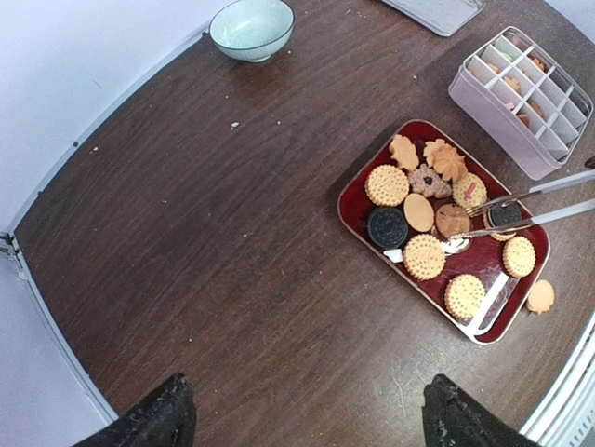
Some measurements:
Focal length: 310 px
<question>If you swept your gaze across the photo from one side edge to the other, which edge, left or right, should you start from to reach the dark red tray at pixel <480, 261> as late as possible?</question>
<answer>left</answer>
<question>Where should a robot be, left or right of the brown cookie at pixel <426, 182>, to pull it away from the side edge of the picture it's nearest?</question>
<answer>left</answer>
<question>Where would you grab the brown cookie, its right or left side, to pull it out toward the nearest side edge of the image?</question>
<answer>right</answer>
